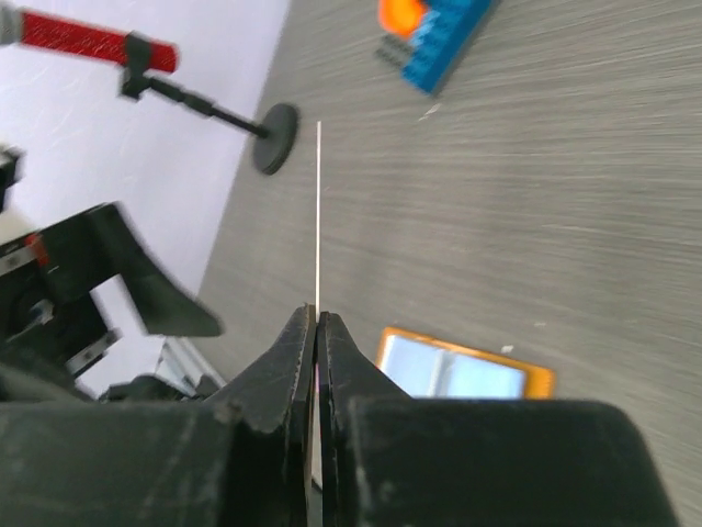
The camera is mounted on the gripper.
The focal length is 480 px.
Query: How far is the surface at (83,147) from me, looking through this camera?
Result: Approximately 27.6 inches.
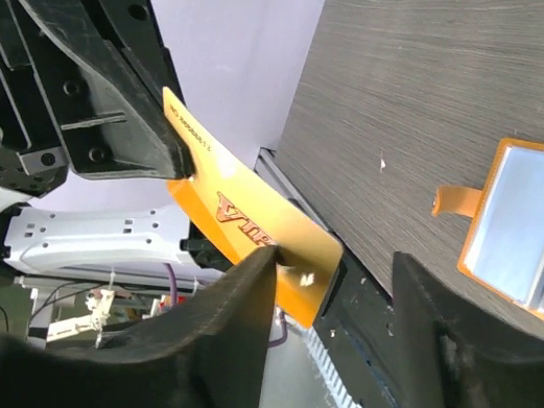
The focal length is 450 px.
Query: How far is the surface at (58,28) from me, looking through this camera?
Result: Approximately 7.3 inches.
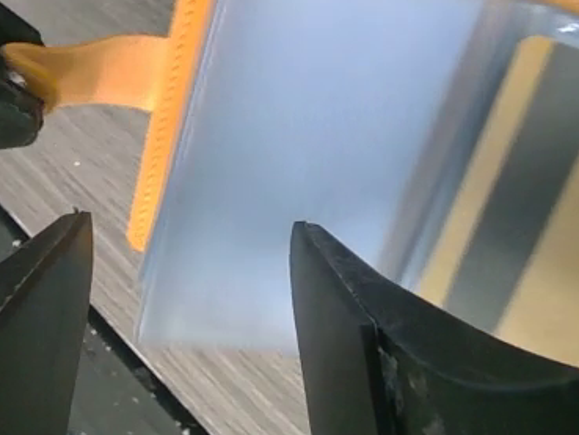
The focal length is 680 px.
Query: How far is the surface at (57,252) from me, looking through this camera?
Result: Approximately 4.6 inches.
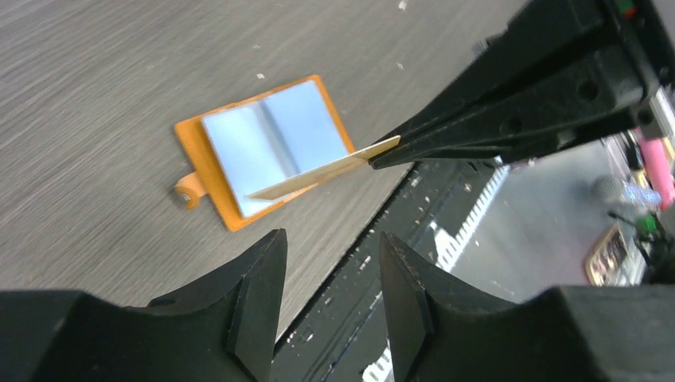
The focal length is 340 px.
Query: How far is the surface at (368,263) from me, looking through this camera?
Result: Approximately 15.1 inches.
